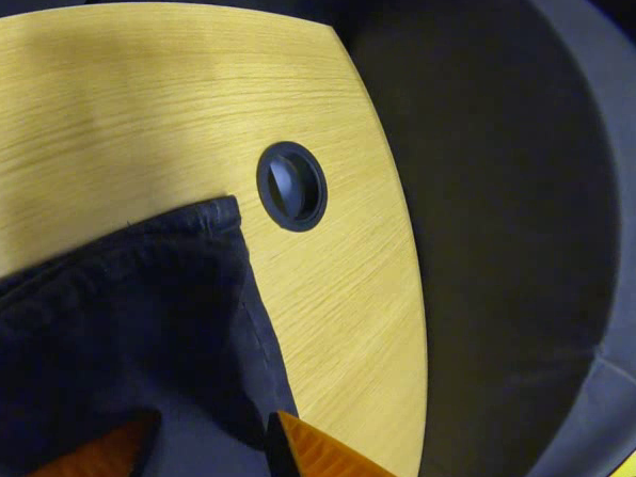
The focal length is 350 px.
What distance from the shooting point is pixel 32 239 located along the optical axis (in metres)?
0.095

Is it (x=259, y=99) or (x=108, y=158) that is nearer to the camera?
(x=108, y=158)

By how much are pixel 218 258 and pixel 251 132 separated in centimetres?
9.1

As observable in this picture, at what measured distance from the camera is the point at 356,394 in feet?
0.857

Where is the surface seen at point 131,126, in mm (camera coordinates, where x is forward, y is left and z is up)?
(132, 80, 62)

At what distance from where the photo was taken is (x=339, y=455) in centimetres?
9.6

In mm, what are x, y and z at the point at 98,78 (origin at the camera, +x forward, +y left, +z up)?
(119, 93, 91)

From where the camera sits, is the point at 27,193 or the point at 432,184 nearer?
the point at 27,193

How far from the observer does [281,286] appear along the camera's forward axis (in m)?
0.196

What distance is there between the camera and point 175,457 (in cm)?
11.0

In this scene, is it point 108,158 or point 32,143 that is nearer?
point 32,143

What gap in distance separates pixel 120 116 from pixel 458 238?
0.307m

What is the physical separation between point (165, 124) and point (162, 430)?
0.161 metres

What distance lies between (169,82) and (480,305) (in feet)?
1.140

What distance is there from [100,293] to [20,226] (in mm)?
45

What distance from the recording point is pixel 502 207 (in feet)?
0.903

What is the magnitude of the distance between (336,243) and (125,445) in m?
0.193

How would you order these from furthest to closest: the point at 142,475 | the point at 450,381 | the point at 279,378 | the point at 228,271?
the point at 450,381 > the point at 279,378 > the point at 228,271 > the point at 142,475

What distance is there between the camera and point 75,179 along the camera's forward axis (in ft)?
0.362

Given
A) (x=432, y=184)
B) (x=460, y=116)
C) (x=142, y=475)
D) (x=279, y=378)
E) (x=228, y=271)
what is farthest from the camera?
(x=432, y=184)

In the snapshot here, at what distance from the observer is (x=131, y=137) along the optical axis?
0.132 m

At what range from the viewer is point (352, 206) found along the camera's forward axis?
0.263 m

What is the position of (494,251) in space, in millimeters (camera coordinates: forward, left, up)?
(297, -171, -7)
